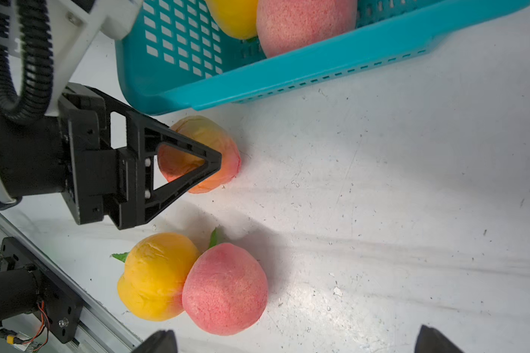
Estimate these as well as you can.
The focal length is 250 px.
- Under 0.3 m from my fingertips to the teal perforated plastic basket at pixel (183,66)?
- yes
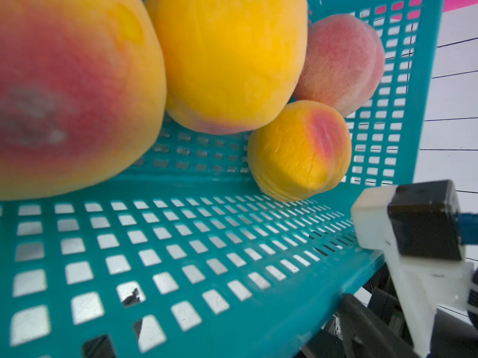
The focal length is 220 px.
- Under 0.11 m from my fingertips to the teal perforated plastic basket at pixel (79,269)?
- yes
